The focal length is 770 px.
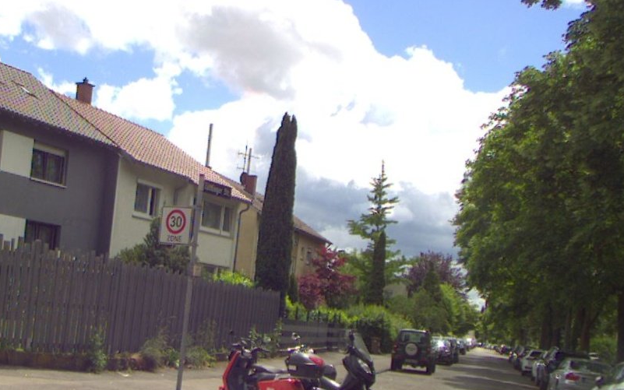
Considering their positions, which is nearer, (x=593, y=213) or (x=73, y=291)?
(x=73, y=291)

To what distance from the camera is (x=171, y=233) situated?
12.2 meters

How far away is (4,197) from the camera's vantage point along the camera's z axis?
2426 cm

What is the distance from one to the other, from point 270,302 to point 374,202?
41.3 meters

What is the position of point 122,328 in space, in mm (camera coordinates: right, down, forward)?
(-3548, 2401, 14013)

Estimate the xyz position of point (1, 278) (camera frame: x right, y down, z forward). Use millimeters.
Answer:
(-4974, 1245, 11708)

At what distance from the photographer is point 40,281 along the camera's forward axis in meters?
12.2

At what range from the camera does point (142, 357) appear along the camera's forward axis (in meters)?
14.5

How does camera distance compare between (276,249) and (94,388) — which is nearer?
(94,388)

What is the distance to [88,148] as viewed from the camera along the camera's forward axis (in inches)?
1113

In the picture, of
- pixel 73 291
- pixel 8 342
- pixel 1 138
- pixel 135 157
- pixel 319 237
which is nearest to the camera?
pixel 8 342

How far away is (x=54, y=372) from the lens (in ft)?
38.3

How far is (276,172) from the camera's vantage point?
2634 cm

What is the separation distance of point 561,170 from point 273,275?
30.4 ft

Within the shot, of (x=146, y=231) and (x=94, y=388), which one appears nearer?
(x=94, y=388)

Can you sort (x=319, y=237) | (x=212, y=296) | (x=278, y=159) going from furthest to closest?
(x=319, y=237), (x=278, y=159), (x=212, y=296)

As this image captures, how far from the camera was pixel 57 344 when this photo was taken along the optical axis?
41.2ft

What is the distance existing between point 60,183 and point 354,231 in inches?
1524

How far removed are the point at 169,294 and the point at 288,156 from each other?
11.2 m

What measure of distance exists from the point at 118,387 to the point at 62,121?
1798 centimetres

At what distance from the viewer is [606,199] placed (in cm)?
2362

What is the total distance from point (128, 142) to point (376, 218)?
115 feet

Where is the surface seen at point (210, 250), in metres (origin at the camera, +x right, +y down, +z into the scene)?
(-4.48, 2.32, 33.80)
